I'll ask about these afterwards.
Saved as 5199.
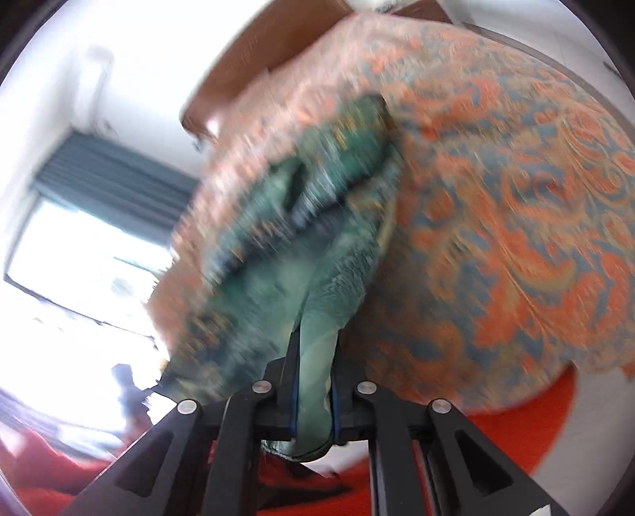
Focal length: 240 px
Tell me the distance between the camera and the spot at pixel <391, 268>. roughly 243 millimetres
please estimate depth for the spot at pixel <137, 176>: roughly 1934 millimetres
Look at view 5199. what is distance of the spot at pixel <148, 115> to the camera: roughly 1614 millimetres
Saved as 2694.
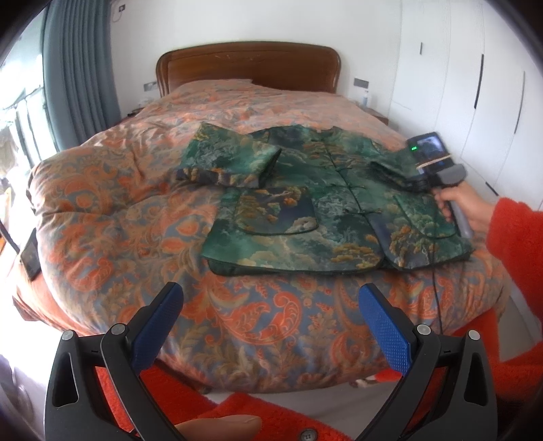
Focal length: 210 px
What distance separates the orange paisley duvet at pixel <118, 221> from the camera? roughly 368 millimetres
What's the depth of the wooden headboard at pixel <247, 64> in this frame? roughly 1506 millimetres
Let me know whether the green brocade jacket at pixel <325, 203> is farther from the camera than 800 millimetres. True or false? false
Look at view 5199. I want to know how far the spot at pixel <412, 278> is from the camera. roughly 222 millimetres
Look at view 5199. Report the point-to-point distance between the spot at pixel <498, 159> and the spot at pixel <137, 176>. roughly 2844 millimetres
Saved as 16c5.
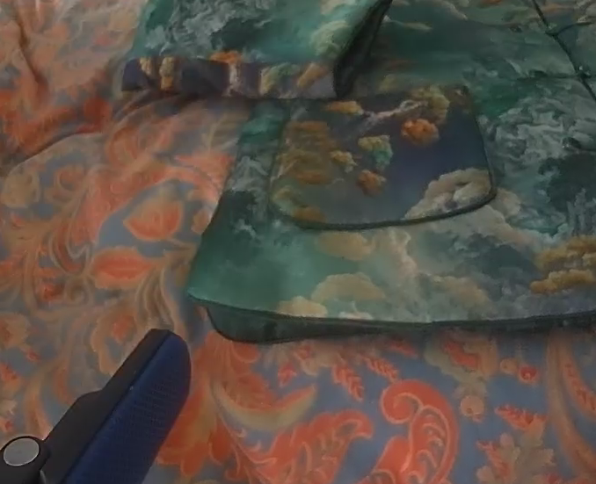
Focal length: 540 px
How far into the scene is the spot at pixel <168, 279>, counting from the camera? roughly 353 millimetres
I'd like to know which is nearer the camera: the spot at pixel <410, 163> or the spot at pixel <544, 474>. the spot at pixel <544, 474>
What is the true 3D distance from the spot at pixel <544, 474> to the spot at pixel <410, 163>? roughly 204 millimetres
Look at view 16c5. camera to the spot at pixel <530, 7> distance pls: roughly 490 millimetres
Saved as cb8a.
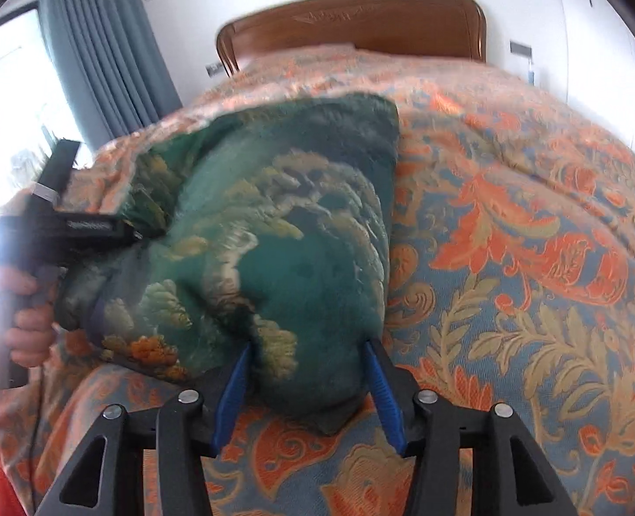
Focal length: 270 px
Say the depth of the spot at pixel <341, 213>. roughly 127 millimetres
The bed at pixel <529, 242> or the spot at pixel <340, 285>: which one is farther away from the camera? the bed at pixel <529, 242>
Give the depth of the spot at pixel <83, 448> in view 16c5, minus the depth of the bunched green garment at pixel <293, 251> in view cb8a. -25 millimetres
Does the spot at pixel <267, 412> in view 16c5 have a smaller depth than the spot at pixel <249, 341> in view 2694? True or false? false
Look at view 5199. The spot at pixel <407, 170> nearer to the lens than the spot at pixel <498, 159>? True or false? false
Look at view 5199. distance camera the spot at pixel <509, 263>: roughly 158 millimetres
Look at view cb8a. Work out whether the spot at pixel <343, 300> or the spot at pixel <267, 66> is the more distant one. the spot at pixel <267, 66>
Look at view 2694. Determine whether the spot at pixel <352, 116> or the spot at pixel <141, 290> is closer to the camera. the spot at pixel <141, 290>
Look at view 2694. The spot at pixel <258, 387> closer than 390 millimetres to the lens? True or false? true
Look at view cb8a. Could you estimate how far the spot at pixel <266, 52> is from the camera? roughly 1407 millimetres
